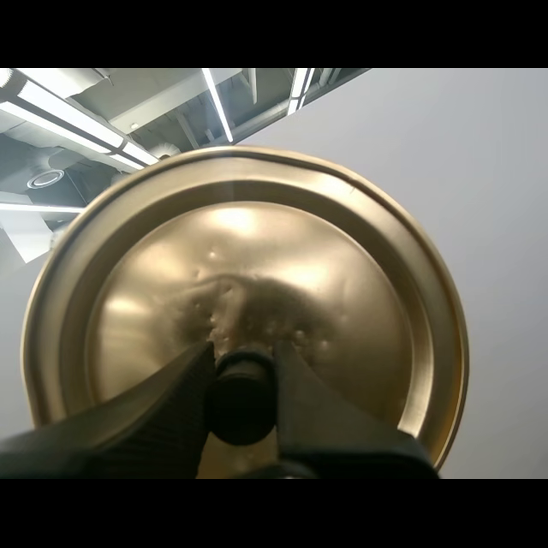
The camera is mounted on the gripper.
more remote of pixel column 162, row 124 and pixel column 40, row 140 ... pixel column 162, row 124
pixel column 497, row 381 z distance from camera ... 1.4 feet
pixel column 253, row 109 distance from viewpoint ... 10.5 feet
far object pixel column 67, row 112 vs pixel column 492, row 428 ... pixel column 67, row 112
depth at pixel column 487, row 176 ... 1.2 feet
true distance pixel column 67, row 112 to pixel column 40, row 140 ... 2.4 feet
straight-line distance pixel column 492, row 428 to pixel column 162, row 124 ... 11.1 feet
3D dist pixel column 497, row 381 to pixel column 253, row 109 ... 10.9 feet
